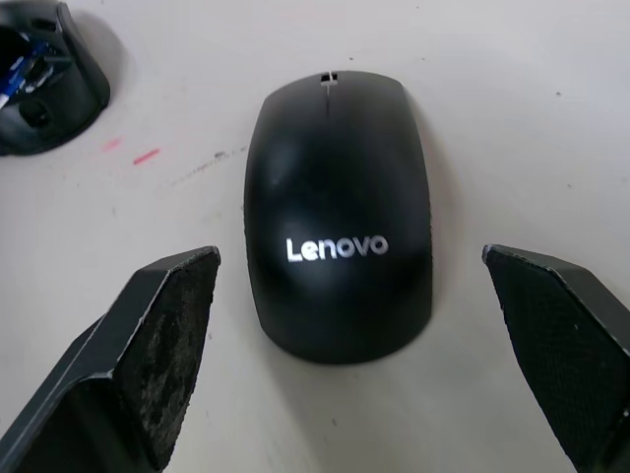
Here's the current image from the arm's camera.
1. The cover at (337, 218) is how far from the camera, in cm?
10.4 cm
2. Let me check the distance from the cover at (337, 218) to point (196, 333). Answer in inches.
1.8 in
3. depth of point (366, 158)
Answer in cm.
11.1 cm
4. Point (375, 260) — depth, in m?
0.101 m
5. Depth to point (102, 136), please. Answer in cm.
16.9 cm
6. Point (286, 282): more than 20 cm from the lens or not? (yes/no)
no
